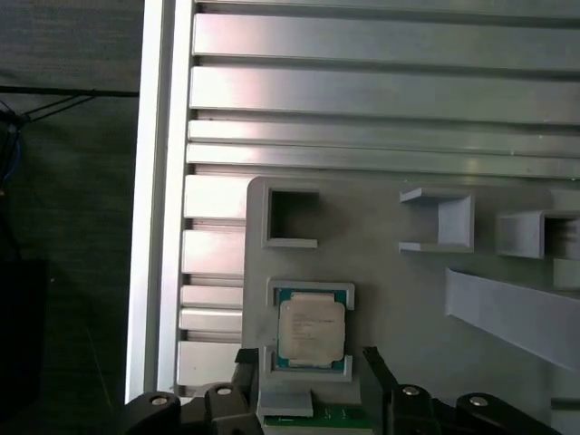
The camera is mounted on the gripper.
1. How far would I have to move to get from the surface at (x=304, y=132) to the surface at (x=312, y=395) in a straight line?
Around 18.6 centimeters, point to point.
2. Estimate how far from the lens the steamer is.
I can't spot any steamer.
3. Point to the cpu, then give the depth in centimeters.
(x=311, y=331), 23.4 centimeters
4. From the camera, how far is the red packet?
I can't see the red packet here.
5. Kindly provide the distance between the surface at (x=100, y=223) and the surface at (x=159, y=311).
98.8 centimeters
